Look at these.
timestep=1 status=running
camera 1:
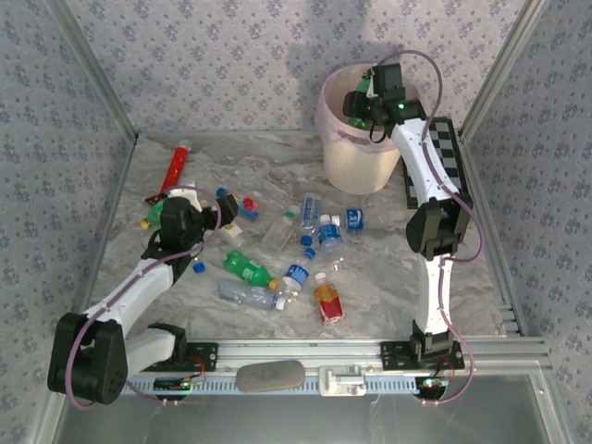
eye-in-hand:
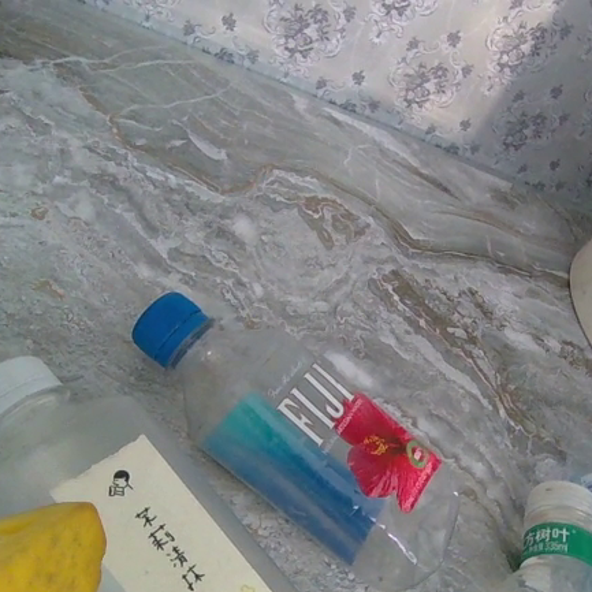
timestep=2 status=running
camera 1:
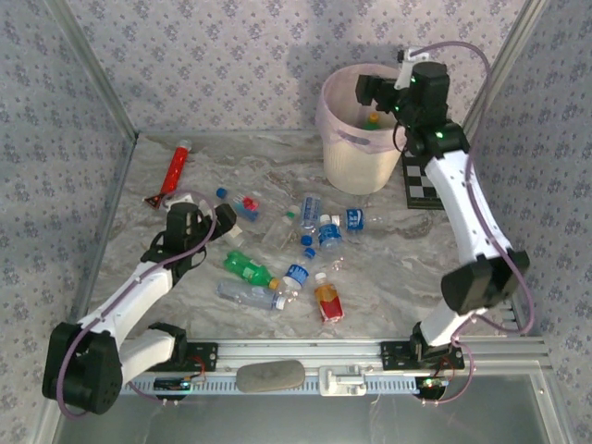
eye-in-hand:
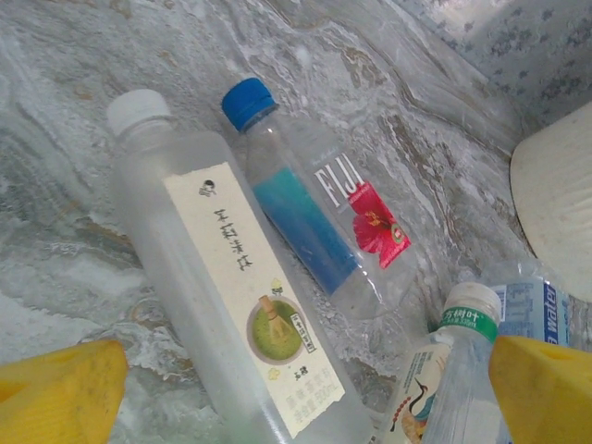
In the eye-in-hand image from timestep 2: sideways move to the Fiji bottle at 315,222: right 0.006 metres
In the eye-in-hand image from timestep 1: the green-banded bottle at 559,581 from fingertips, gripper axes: right 0.090 metres, then down 0.141 metres, then forward 0.105 metres
